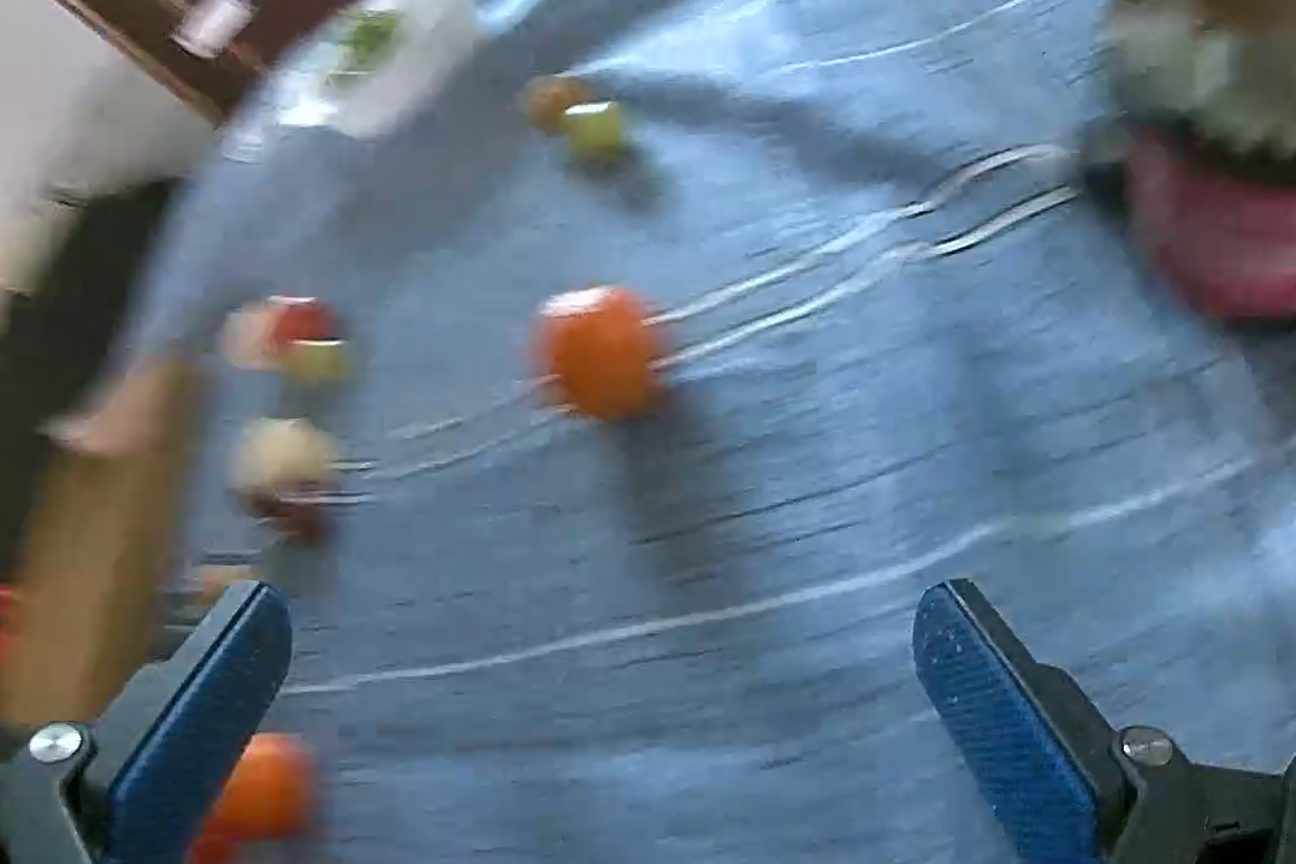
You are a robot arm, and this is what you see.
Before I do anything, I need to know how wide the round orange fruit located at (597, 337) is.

~0.031 metres

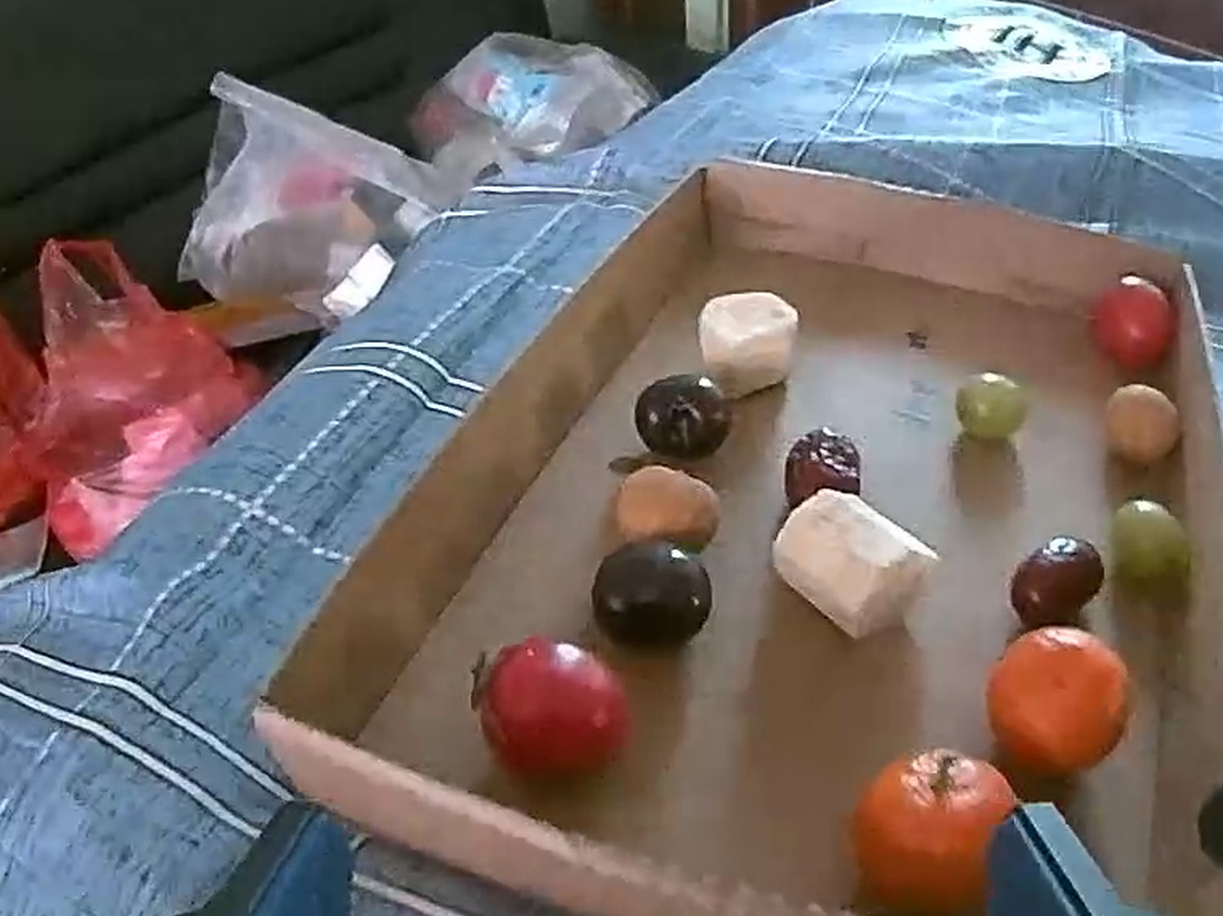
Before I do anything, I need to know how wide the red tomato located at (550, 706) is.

~0.032 metres

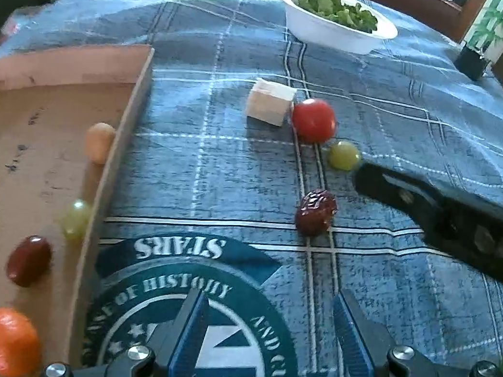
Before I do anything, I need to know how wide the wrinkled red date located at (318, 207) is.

~0.020 metres

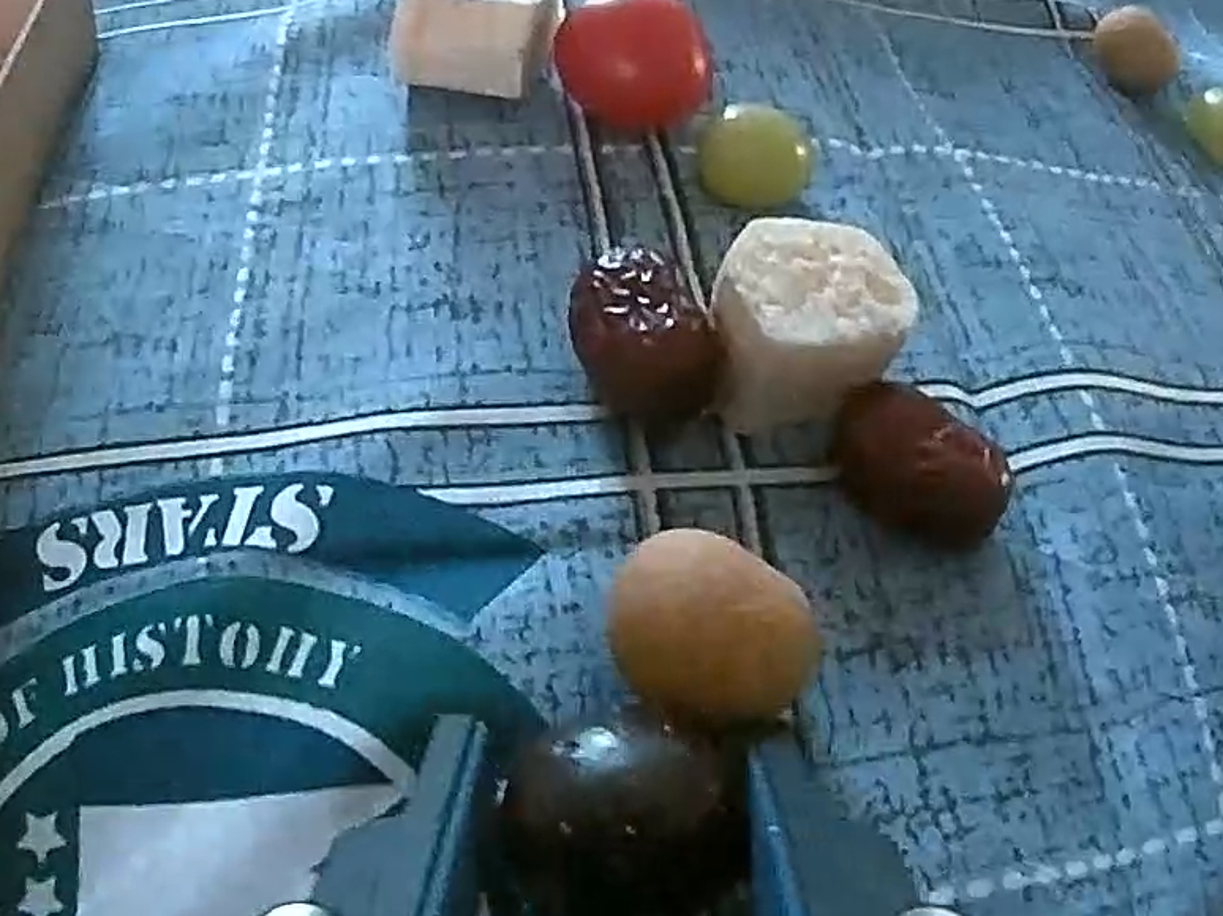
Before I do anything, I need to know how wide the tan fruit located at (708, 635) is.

~0.028 metres

